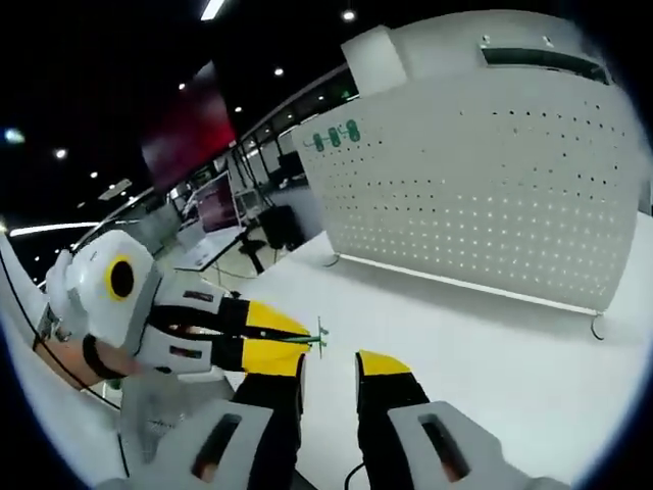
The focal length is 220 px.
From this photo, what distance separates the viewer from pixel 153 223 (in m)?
4.338

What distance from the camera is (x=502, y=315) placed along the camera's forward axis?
266 millimetres

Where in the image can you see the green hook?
[320, 337]

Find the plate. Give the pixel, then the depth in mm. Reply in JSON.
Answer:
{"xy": [480, 183], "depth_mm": 253}

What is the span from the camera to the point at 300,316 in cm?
44.8

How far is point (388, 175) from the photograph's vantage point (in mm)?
369

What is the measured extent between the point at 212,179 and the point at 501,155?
3.262 feet

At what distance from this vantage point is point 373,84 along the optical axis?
204.1 cm

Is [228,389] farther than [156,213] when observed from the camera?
No

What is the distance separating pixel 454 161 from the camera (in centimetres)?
26.6

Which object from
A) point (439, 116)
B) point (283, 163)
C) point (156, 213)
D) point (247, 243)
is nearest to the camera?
point (439, 116)

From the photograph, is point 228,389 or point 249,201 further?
point 249,201

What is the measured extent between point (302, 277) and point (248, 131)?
588.8 cm

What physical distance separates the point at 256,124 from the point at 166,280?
5.852 m

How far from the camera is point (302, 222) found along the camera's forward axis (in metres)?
2.740

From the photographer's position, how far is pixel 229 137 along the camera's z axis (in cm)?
56.1

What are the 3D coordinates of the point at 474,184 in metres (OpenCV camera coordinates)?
(0.218, -0.103, 0.260)

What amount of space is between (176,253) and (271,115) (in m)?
4.102

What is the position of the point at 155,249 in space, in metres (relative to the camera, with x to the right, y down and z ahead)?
(-4.726, -0.080, 4.444)
